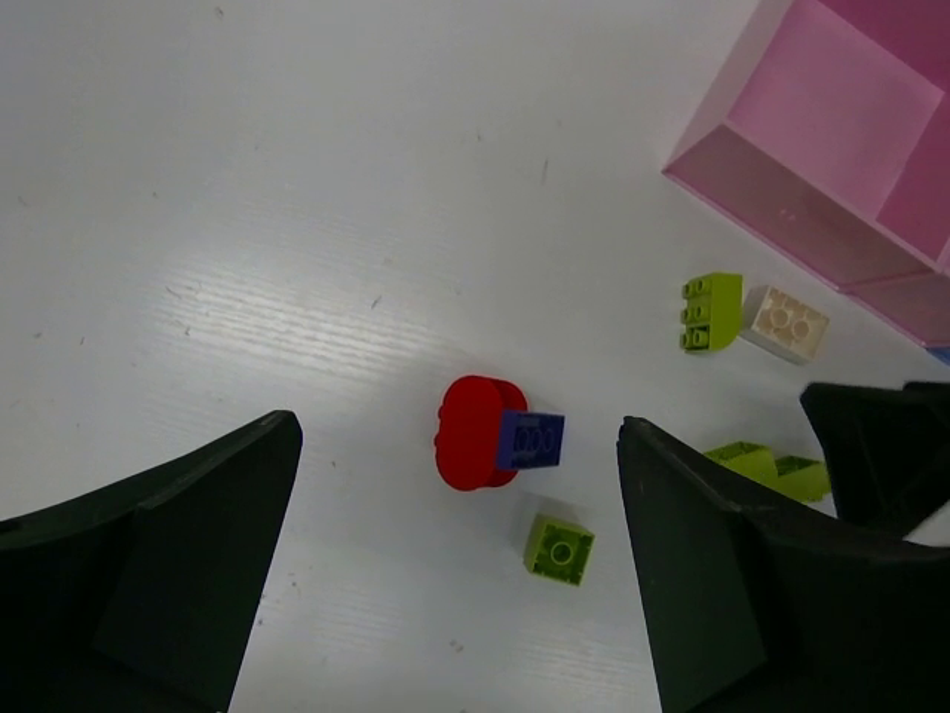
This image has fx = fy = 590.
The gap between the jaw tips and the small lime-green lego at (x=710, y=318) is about 24.9 cm.
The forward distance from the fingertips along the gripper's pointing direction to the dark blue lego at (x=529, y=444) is 8.9 cm.
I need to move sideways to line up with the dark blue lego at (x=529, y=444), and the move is 3.5 cm to the right.
